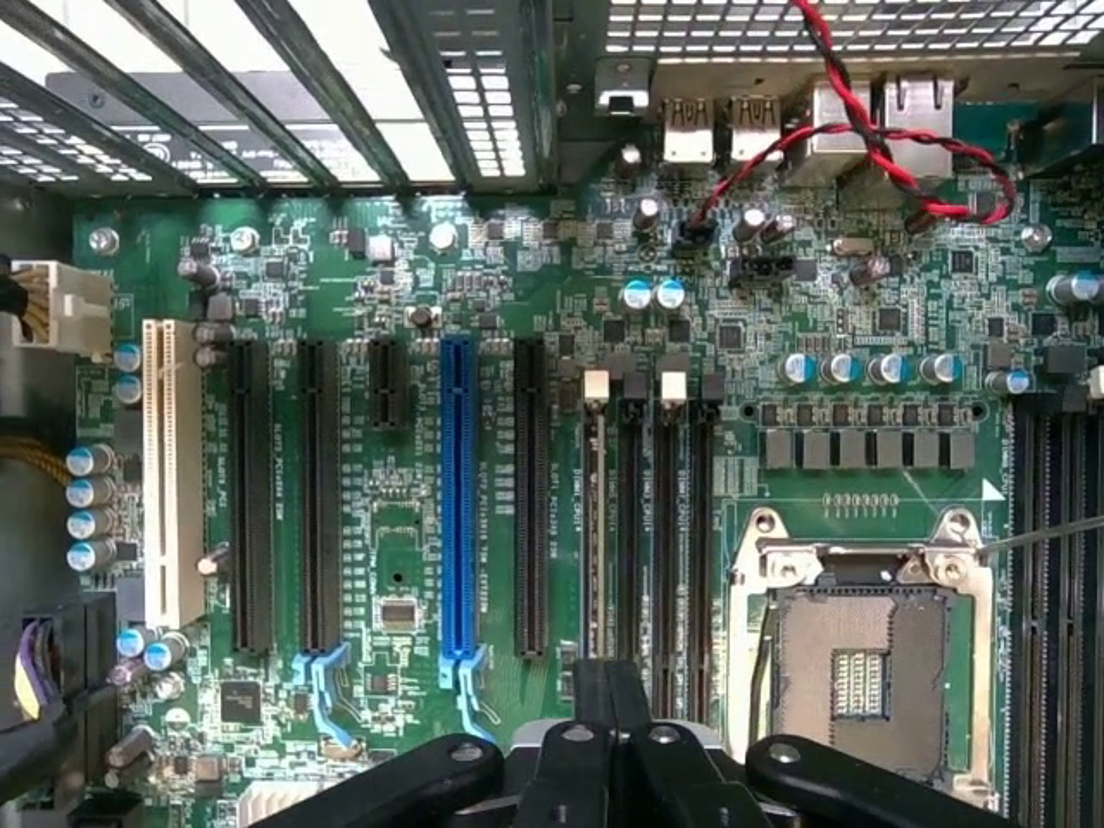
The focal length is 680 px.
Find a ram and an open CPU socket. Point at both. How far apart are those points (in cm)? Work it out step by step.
Ram: pixel (595, 518), depth: about 18.7 cm
Open CPU socket: pixel (863, 664), depth: about 19.6 cm
Offset in the image plane: about 9.0 cm
Depth offset = 19.6 - 18.7 = 0.9 cm
Distance = sqrt(offset in the image plane^2 + depth offset^2) = sqrt(9.0^2 + 0.9^2) = 9.0 cm
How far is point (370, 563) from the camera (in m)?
0.200
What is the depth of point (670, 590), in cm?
19.7
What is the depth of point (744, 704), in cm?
19.7
